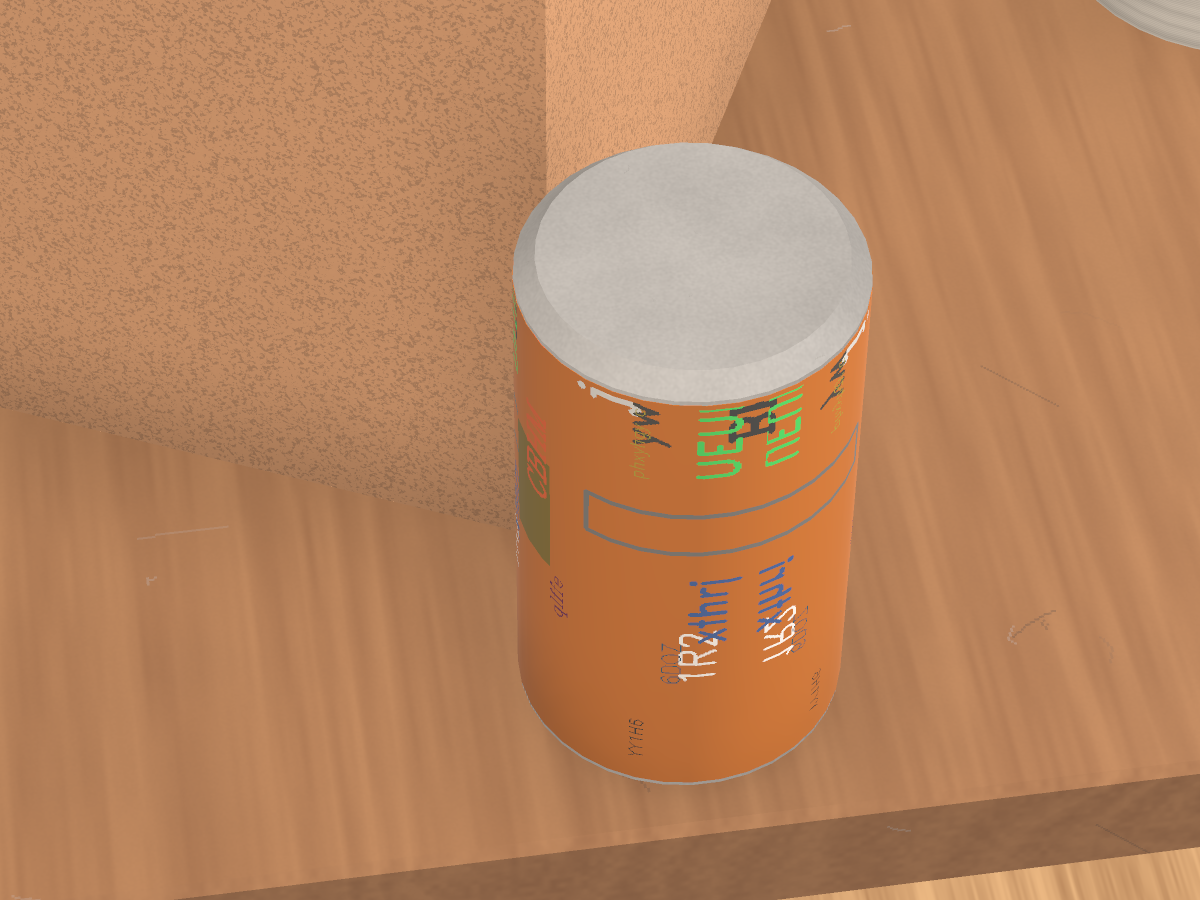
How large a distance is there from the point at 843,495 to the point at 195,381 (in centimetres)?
15.7

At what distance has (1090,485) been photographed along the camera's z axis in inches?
32.93

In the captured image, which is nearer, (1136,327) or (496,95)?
(496,95)

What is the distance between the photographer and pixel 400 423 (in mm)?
812

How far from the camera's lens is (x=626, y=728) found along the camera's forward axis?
76.7 cm

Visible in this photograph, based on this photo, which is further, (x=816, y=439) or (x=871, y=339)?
(x=871, y=339)

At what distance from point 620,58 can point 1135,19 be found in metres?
0.192

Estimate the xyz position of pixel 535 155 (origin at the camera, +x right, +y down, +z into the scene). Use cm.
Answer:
(-1.2, -5.6, 74.1)

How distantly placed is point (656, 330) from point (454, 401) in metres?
0.111

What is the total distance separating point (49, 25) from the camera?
2.479 ft

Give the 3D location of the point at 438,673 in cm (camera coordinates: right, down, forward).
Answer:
(-3.3, 4.6, 80.1)

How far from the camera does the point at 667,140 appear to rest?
2.797 ft

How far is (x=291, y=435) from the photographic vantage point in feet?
2.710

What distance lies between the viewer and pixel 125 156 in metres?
0.777

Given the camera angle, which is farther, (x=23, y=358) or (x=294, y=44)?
(x=23, y=358)

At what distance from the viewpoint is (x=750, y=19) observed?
0.917m

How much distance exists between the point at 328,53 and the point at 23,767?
6.31 inches
